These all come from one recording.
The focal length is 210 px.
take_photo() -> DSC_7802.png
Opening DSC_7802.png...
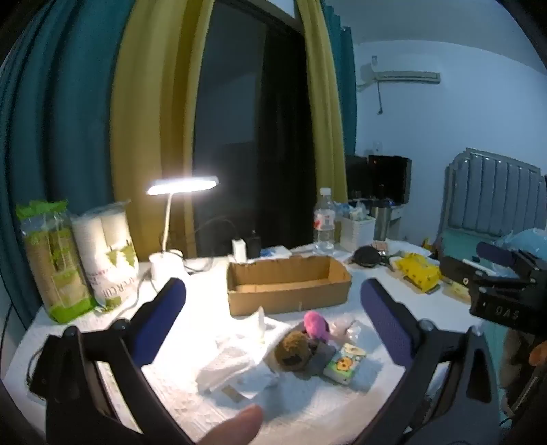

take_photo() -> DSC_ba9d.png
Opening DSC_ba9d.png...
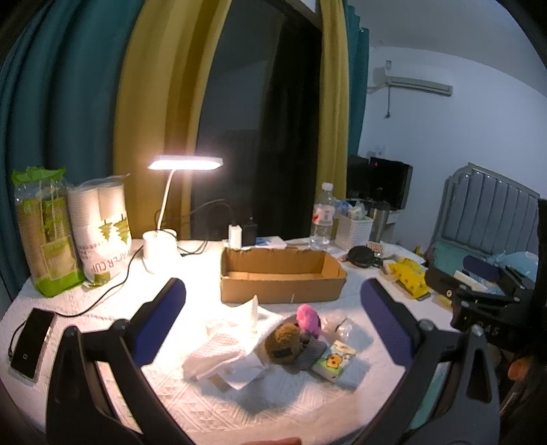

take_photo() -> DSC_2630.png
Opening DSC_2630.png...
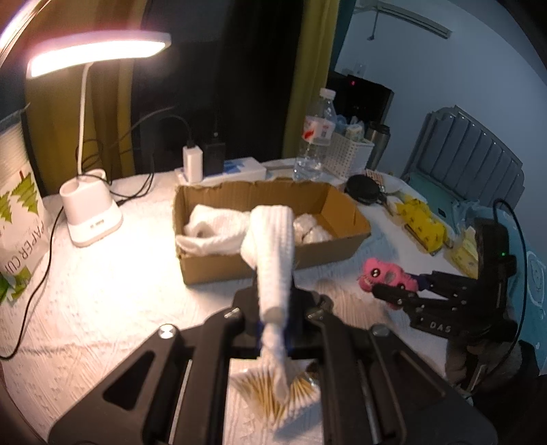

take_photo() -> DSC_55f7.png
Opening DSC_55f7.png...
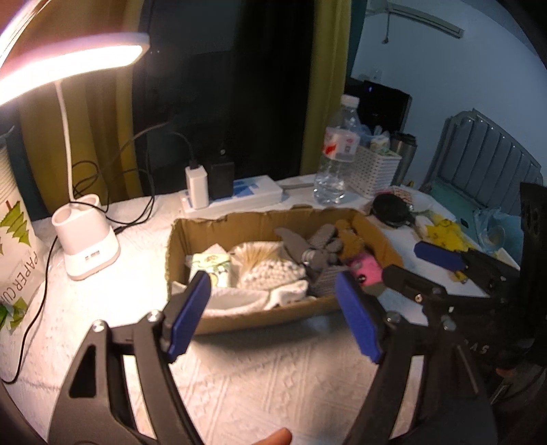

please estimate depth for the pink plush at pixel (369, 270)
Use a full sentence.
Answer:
The picture puts the pink plush at pixel (369, 270) at a depth of 0.8 ft.
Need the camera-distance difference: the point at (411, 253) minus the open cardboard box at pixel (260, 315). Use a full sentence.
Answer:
Relative to the camera, the point at (411, 253) is deeper than the open cardboard box at pixel (260, 315) by 0.5 ft.
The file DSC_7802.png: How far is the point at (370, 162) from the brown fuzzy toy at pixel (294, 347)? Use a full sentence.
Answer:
The 3D distance between the point at (370, 162) and the brown fuzzy toy at pixel (294, 347) comes to 6.8 ft.
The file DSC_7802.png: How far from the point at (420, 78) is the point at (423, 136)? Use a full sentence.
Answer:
Measured point to point, the point at (423, 136) and the point at (420, 78) are 2.2 ft apart.
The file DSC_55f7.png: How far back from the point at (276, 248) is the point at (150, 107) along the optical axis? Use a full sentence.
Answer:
How much farther the point at (150, 107) is than the point at (276, 248) from the camera: 0.9 ft.
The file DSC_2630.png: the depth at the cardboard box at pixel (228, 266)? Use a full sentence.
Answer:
Seen from the camera, the cardboard box at pixel (228, 266) lies at a depth of 0.7 ft.
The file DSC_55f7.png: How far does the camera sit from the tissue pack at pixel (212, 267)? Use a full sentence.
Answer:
The distance between the camera and the tissue pack at pixel (212, 267) comes out to 0.7 ft.
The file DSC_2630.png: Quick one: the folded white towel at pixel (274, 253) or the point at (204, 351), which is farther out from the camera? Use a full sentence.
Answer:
When the point at (204, 351) and the folded white towel at pixel (274, 253) are compared by camera distance, the farther is the folded white towel at pixel (274, 253).
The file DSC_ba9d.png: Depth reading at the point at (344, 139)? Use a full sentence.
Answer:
From the lens, the point at (344, 139) is about 3.8 ft away.
